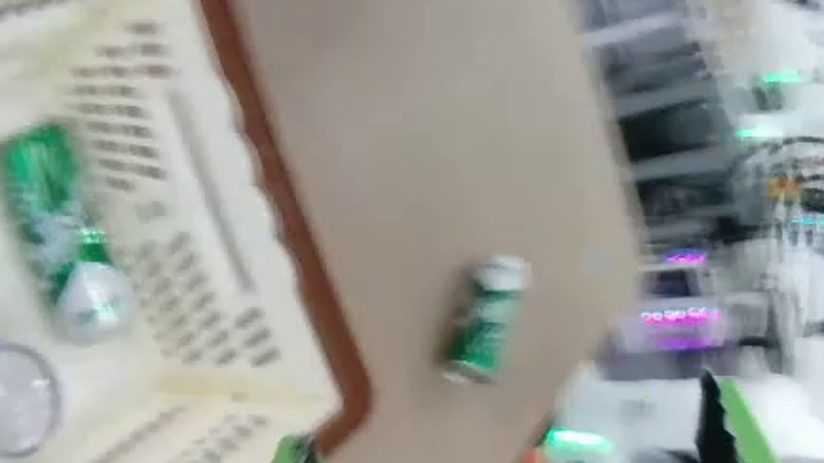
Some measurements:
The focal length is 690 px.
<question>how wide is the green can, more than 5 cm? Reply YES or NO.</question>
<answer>YES.</answer>
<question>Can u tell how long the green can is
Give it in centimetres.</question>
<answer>13.7 cm.</answer>
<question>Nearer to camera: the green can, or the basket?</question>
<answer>The basket.</answer>
